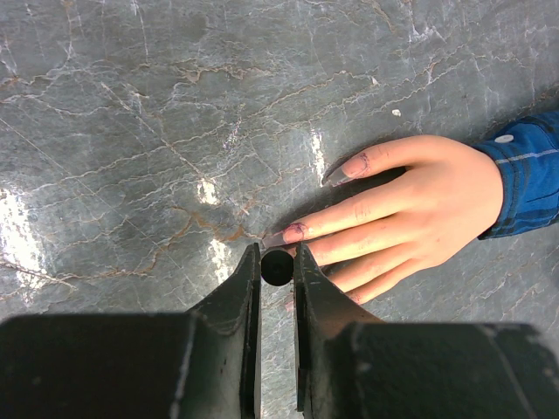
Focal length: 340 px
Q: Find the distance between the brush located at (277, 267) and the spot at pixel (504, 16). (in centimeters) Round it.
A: 28 cm
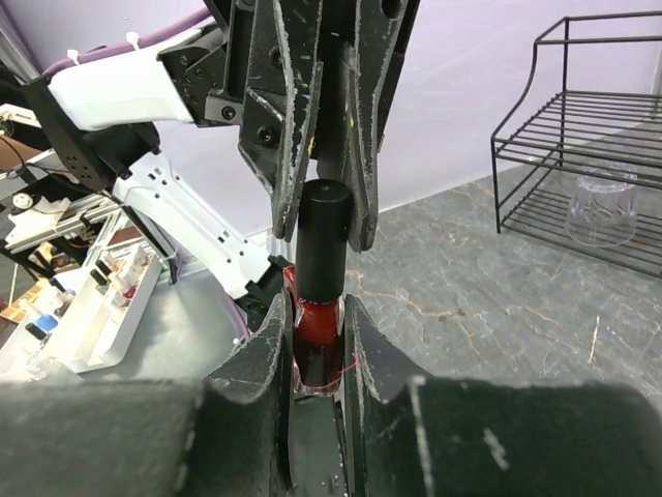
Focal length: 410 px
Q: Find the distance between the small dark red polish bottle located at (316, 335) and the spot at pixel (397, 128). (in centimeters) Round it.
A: 68 cm
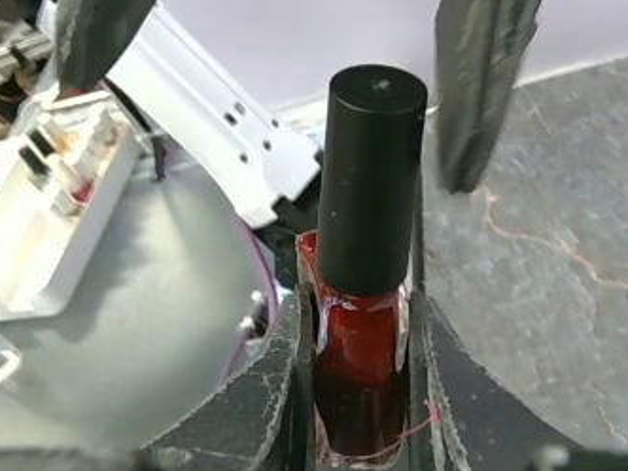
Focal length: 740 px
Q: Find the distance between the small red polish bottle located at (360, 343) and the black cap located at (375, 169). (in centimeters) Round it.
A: 3 cm
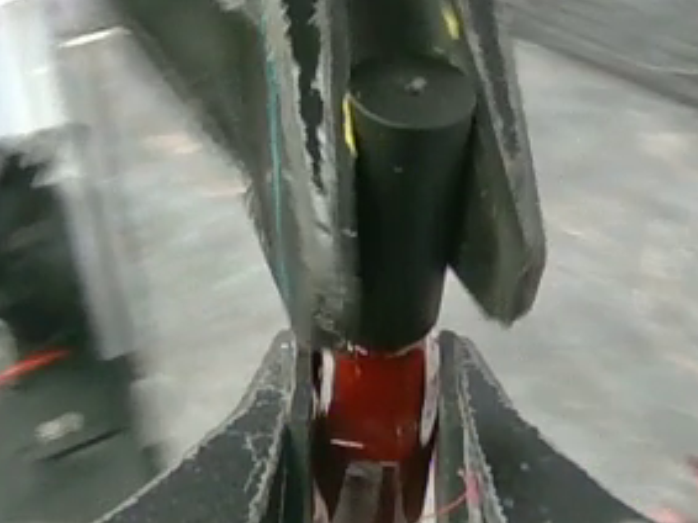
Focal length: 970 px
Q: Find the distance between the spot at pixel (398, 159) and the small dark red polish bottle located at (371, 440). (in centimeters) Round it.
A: 4 cm
